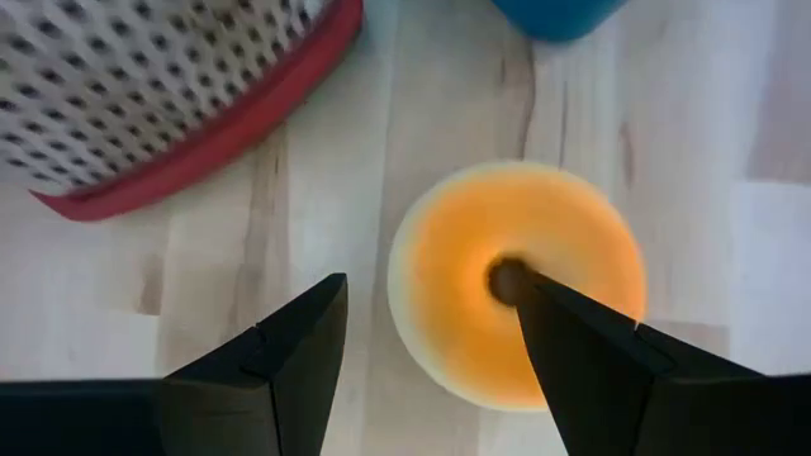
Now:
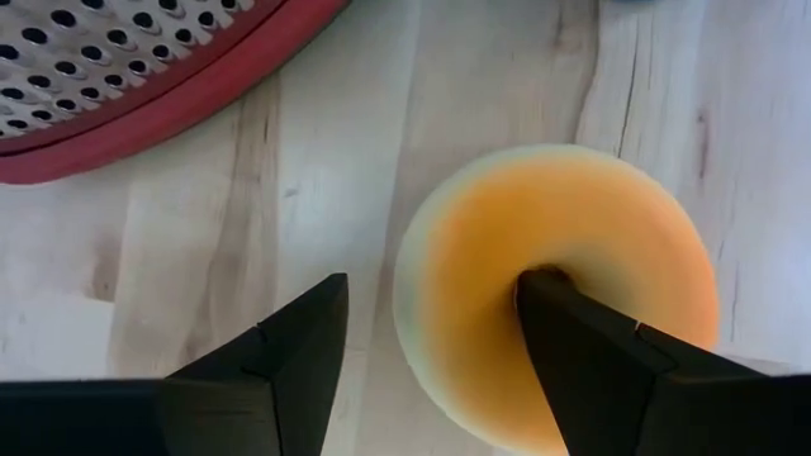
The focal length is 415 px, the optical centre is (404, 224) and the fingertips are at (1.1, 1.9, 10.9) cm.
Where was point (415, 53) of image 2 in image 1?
[390, 98]
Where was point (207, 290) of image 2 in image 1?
[235, 300]
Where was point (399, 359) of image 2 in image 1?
[401, 353]
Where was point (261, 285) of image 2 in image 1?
[279, 293]
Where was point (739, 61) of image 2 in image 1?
[648, 85]
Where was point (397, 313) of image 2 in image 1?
[394, 311]
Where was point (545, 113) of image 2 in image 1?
[498, 135]
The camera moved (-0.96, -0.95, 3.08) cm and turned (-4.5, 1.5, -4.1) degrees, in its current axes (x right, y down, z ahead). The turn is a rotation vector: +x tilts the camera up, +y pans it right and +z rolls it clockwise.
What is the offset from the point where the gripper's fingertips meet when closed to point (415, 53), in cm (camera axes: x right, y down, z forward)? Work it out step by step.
In image 1: (390, 98)
Lens distortion: small
Corrected for the turn = (390, 98) rotated by (4.5, -1.5, 4.1) degrees = (389, 60)
Disparity in x = 389 − 415 = -26 px
Pixels from centre = 389 − 404 = -15 px
Depth = (focal length × move right − pixels from centre × move ahead) ÷ disparity = (415 × (-0.96) − (-15) × 3.08) ÷ (-26) = (-398.4 − (-46.2)) ÷ (-26) = -352.2 ÷ (-26) = 13.5 cm
Right of the camera = (x − centre x) × depth ÷ focal length = (415 − 404) × 13.5 ÷ 415 = 0.4 cm
Down from the camera = (y − centre y) × depth ÷ focal length = (53 − 224) × 13.5 ÷ 415 = -5.6 cm
Offset = (right, down, depth) − fingertips = (0.4, -5.6, 13.5) − (1.1, 1.9, 10.9) = (-0.7, -7.5, 2.6) cm
Between the fingers? no
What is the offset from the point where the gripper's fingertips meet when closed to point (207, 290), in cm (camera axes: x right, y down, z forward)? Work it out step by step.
In image 1: (235, 300)
Lens distortion: small
Corrected for the turn = (235, 300) rotated by (4.5, -1.5, 4.1) degrees = (220, 255)
Disparity in y = 255 − 290 = -35 px
Pixels from centre = 255 − 224 = 31 px
Depth = (focal length × move down − pixels from centre × move ahead) ÷ disparity = (415 × (-0.95) − 31 × 3.08) ÷ (-35) = (-394.25 − 95.48) ÷ (-35) = -489.73 ÷ (-35) = 14.0 cm
Right of the camera = (x − centre x) × depth ÷ focal length = (207 − 404) × 14.0 ÷ 415 = -6.6 cm
Down from the camera = (y − centre y) × depth ÷ focal length = (290 − 224) × 14.0 ÷ 415 = 2.2 cm
Offset = (right, down, depth) − fingertips = (-6.6, 2.2, 14.0) − (1.1, 1.9, 10.9) = (-7.7, 0.3, 3.1) cm
Between the fingers? no
